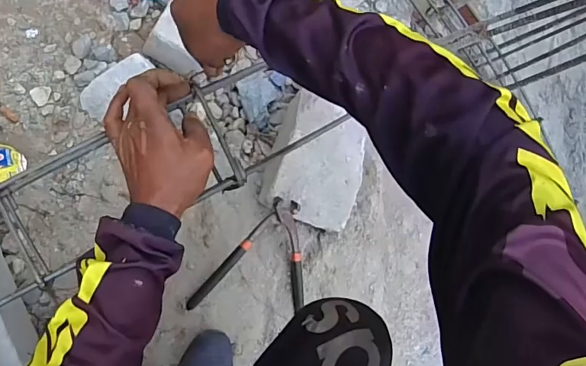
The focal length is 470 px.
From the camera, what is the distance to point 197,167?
39.0 cm

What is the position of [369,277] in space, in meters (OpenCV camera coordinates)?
(0.139, 0.160, 0.807)

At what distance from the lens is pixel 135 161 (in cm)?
38.9

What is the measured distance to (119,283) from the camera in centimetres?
34.4

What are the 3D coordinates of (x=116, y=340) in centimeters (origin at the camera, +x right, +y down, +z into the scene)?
(-13.1, 12.2, 32.7)

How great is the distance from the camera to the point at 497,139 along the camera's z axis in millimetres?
283

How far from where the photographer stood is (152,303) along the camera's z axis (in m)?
0.366

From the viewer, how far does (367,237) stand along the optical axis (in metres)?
0.797

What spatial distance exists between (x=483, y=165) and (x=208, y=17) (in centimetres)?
25.3

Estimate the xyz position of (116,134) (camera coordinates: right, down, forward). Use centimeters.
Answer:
(-16.0, -4.6, 40.9)

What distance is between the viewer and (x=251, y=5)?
0.326 metres

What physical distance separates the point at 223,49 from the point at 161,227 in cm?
16.1

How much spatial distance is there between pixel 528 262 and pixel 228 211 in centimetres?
53.5

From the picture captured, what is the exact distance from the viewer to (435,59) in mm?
301

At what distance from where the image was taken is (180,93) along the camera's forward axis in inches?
17.47
